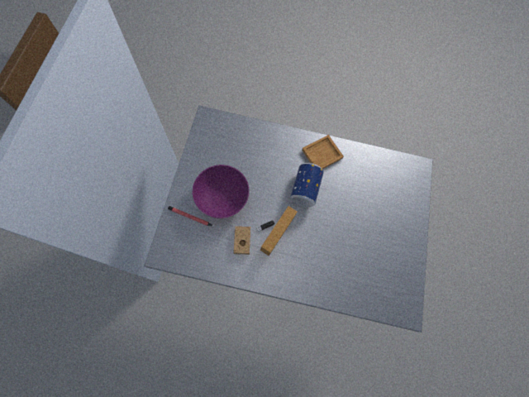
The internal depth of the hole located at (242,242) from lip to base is 2.0 cm.
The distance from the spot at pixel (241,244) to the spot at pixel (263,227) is 7.6 cm.
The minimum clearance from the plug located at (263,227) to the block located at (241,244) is 1.7 cm.
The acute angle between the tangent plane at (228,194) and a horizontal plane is 1°.
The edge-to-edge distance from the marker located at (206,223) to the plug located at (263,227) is 12.0 cm.
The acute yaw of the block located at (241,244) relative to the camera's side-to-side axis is 88°.
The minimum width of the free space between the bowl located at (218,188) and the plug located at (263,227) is 7.0 cm.
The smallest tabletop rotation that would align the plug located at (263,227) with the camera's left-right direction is 25°.
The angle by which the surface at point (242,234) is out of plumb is 90°.
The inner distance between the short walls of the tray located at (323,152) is 8.2 cm.
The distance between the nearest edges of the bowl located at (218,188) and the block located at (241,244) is 3.1 cm.
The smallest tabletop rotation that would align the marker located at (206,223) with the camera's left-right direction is 22°.
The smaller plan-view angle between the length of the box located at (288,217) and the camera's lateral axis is 57°.
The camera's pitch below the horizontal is 71°.
